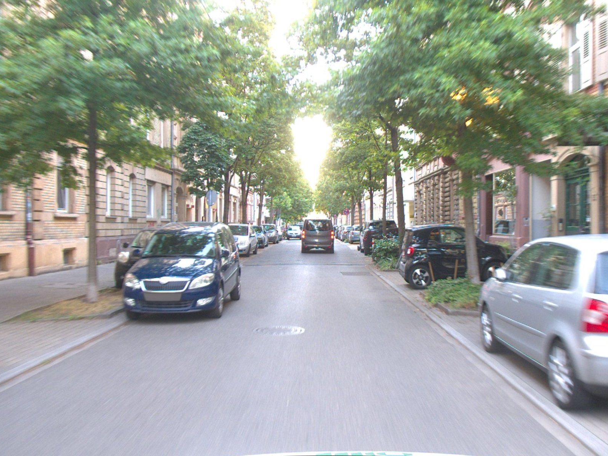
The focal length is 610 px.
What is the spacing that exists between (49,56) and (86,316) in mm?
4394

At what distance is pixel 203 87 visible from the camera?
37.6 ft

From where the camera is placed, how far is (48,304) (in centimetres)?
1200

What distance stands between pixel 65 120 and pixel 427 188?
29912 mm

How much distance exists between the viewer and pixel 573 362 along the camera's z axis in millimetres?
5109

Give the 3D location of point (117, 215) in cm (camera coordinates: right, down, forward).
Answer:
(-739, -48, 2471)

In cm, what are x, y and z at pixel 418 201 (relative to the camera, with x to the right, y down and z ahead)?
(788, -174, 4172)

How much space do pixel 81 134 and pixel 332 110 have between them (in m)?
4.88

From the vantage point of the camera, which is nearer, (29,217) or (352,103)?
(352,103)

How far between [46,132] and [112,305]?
162 inches

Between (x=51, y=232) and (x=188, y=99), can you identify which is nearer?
(x=188, y=99)

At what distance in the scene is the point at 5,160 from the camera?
10.8 metres

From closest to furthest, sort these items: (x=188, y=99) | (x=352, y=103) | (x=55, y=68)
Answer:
1. (x=55, y=68)
2. (x=188, y=99)
3. (x=352, y=103)

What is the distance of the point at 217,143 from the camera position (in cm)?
2379

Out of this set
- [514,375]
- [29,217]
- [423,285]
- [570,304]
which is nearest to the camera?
[570,304]

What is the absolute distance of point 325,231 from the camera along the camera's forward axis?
34.0 metres

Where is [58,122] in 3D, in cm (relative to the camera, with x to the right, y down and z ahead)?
(-390, -160, 992)

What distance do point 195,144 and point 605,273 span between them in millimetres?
20409

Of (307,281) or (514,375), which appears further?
(307,281)

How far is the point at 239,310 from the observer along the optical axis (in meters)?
11.7

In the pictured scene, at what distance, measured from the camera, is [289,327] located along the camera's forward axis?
963 centimetres

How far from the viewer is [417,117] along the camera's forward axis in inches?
442

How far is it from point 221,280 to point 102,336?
2.18 meters
